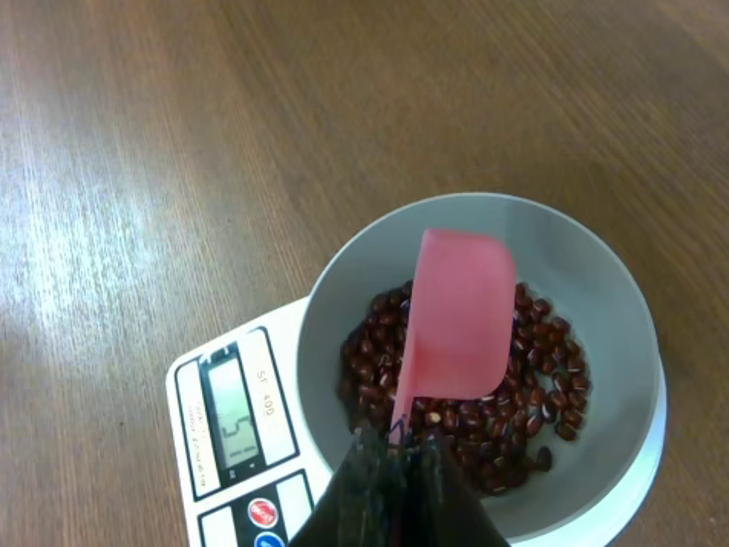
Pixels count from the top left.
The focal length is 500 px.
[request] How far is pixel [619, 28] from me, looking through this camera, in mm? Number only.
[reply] 322
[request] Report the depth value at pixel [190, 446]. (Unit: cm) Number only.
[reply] 24.8
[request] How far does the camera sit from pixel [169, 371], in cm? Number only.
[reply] 27.0
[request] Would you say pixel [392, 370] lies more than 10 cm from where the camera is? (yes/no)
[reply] yes
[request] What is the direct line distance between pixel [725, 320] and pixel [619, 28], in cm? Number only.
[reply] 21.3
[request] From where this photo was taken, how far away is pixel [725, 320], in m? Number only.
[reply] 0.228
